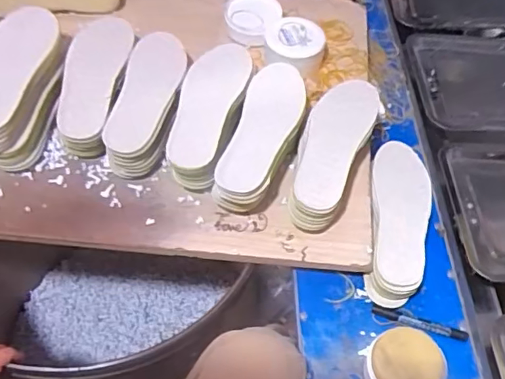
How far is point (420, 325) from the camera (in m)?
0.697
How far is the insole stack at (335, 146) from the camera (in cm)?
74.0
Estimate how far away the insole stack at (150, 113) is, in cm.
75.6
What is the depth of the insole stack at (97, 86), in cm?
76.7
